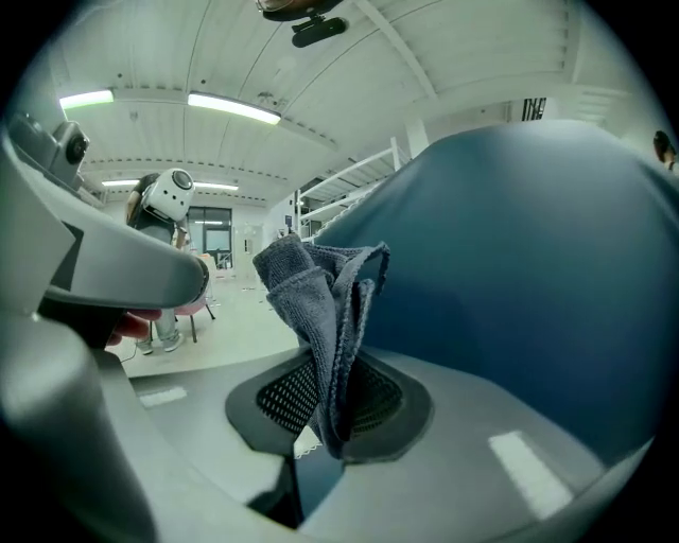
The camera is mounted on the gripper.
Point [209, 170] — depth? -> It's about 273.9 cm away.
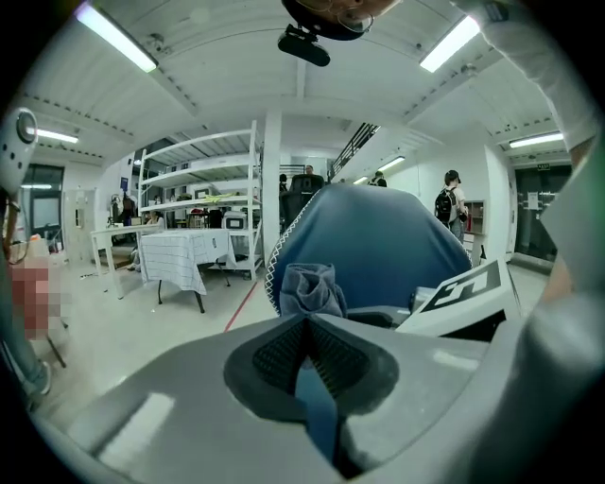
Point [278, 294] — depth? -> It's about 18.8 cm away.
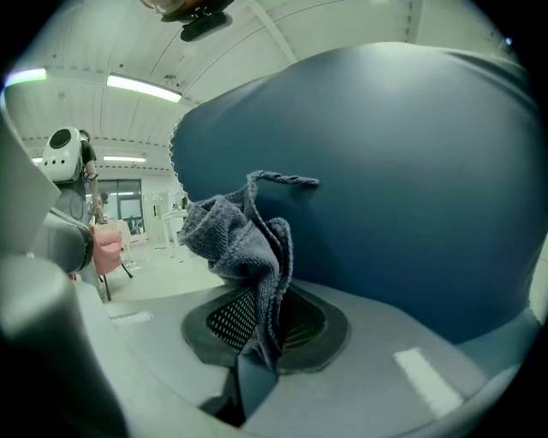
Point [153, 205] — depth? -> It's about 370.7 cm away.
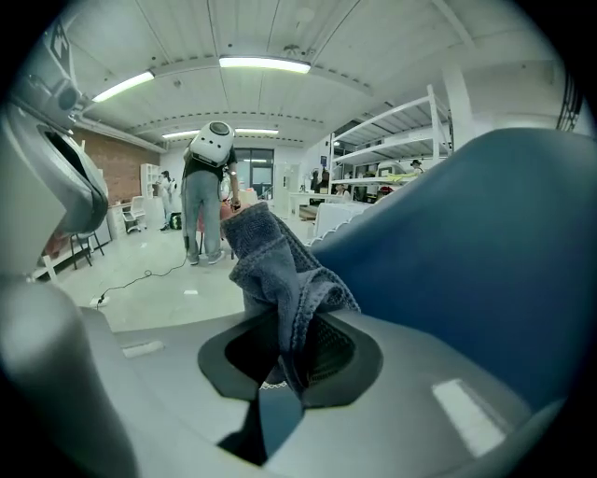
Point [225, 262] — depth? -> It's about 149.5 cm away.
